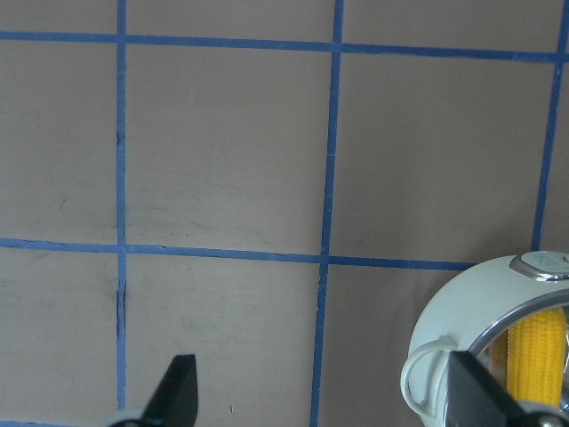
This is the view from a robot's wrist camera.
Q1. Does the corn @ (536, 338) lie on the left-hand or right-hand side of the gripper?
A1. right

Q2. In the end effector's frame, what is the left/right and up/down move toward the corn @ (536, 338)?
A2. right 22.3cm; down 8.3cm

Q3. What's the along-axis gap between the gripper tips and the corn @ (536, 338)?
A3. 21.9cm

